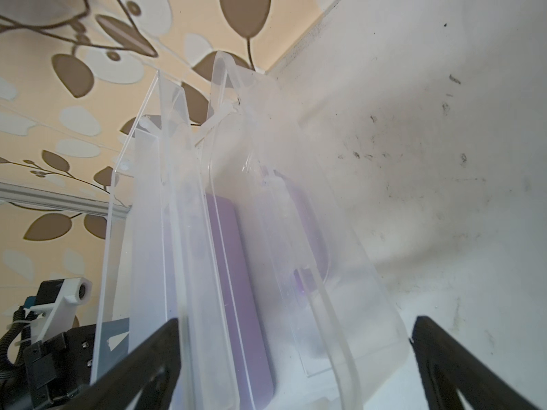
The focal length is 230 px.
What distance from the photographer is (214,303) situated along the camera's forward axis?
0.347ft

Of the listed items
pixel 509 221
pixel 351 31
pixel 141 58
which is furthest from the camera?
pixel 141 58

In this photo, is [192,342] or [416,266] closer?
[192,342]

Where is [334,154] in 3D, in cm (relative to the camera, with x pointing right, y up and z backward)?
(6.9, 5.3, -24.9)

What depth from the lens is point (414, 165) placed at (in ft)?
0.605

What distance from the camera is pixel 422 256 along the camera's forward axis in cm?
16.8

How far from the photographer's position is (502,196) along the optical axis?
0.139 meters

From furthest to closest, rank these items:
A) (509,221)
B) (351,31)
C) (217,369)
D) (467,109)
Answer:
1. (351,31)
2. (467,109)
3. (509,221)
4. (217,369)

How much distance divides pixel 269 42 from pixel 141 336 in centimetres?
40.3

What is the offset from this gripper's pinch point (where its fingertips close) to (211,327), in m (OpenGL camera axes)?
(-0.035, 0.001, -0.004)

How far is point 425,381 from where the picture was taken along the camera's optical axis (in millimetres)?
81

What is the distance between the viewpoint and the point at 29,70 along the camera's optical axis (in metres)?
0.411

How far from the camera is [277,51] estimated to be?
0.389 metres

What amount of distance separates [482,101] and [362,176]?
105 millimetres

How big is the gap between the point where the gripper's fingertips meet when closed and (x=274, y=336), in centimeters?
18.2

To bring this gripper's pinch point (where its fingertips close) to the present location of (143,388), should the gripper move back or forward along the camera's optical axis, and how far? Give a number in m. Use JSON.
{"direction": "back", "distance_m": 0.018}

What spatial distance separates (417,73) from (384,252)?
0.159 m

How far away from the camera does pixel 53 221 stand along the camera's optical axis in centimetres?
74.6

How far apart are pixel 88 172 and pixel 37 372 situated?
51.4cm

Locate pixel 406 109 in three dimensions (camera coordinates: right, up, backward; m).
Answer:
(0.124, 0.084, -0.200)

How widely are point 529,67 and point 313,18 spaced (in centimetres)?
29.8

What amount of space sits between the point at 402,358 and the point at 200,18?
1.494ft

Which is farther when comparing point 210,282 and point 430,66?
point 430,66

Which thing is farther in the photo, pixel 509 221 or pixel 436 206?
pixel 436 206

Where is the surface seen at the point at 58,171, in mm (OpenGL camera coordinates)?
(-541, 81, -652)

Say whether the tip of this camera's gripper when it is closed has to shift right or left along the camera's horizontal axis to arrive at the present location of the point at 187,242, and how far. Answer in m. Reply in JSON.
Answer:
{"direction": "left", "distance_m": 0.049}

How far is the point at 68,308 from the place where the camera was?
1.142 feet
